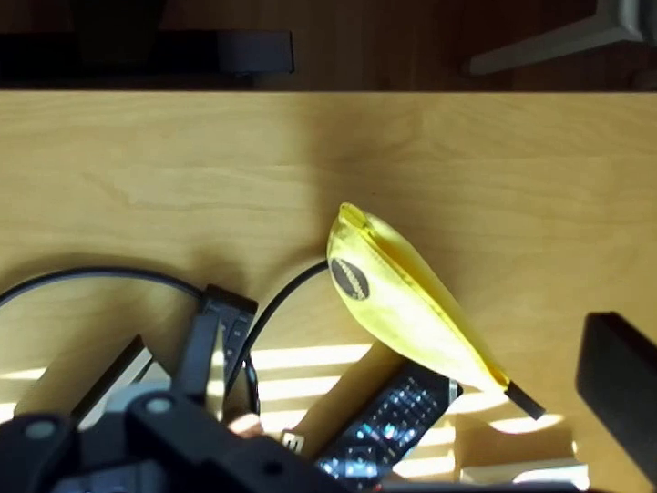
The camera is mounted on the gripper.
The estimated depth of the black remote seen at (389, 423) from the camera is 59.1 centimeters.
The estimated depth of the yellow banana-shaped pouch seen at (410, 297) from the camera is 54.1 centimeters.
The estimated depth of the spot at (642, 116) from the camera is 66.6 centimeters.
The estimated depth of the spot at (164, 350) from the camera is 54.3 centimeters.
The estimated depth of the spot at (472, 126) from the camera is 61.0 centimeters.
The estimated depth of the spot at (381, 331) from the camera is 57.9 centimeters.
